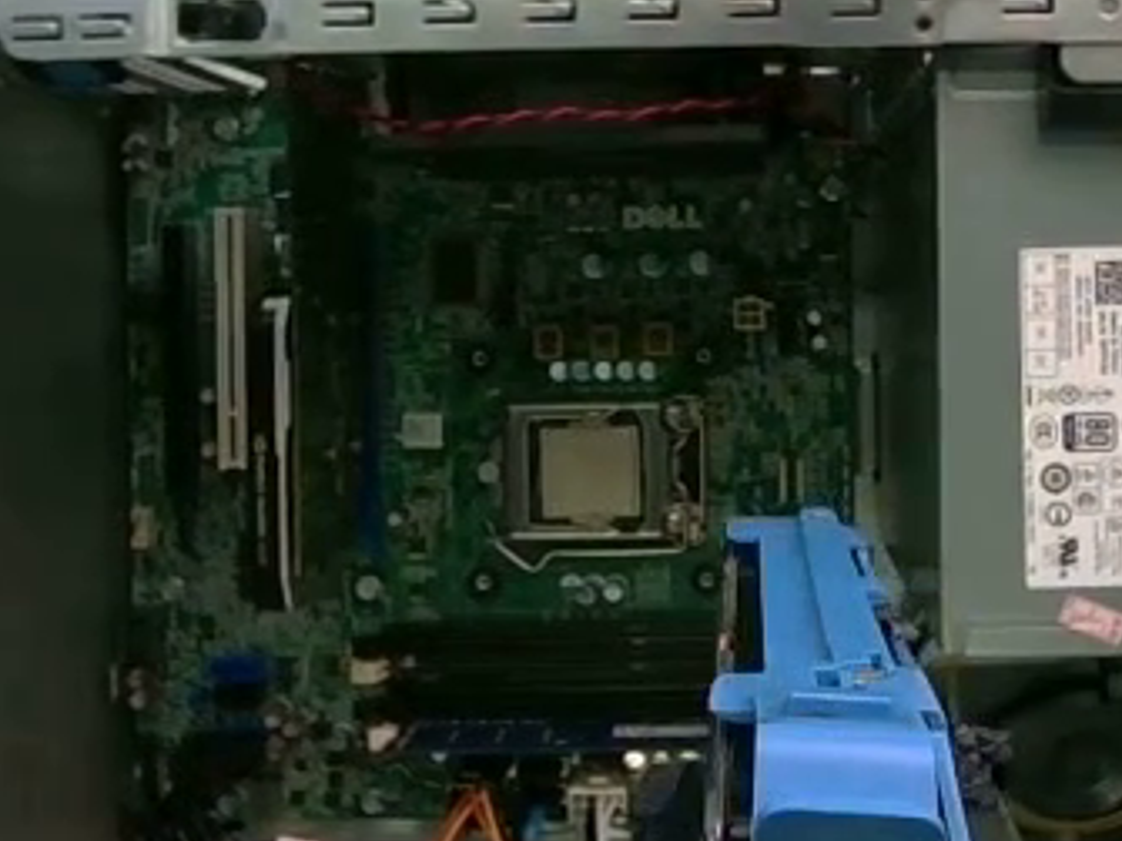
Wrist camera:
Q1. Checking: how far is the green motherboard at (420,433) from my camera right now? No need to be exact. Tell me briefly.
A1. About 0.44 metres from the camera.

